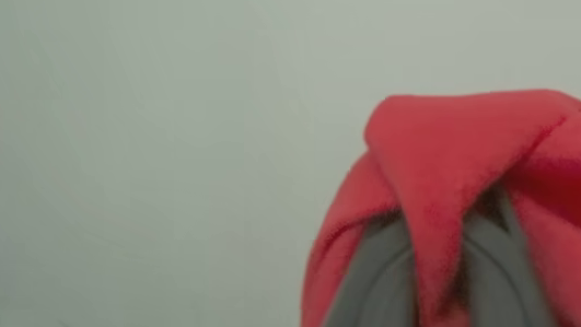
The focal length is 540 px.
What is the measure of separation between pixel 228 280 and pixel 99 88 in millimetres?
336

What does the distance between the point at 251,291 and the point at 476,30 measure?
529 mm

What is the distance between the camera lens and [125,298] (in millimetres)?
994

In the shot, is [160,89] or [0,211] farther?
[0,211]

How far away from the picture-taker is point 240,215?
2.748 ft

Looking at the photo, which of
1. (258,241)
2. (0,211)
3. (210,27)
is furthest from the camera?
(0,211)

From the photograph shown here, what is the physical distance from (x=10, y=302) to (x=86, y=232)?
0.253 meters

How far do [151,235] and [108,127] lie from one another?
176mm

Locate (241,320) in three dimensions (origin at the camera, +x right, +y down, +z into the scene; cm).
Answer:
(-7.1, 24.5, 91.8)

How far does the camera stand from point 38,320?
1.097 metres

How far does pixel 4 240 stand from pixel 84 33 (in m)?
0.421

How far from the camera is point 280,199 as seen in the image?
799 millimetres

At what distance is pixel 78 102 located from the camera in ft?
2.855

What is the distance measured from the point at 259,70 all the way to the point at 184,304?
42.3 centimetres

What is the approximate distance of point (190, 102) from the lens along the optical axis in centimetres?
79.4

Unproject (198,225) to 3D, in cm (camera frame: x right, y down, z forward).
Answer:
(-12.9, 9.0, 87.5)

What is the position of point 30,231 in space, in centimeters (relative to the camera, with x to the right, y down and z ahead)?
(-40.4, 10.5, 101.4)

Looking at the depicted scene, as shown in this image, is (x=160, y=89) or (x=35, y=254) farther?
(x=35, y=254)

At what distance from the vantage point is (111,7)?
2.576 ft

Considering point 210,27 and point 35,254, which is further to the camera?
point 35,254

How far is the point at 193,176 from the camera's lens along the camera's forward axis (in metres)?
0.842

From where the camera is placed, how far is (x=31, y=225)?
1.009m

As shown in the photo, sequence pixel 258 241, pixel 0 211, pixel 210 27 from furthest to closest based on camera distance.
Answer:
pixel 0 211, pixel 258 241, pixel 210 27
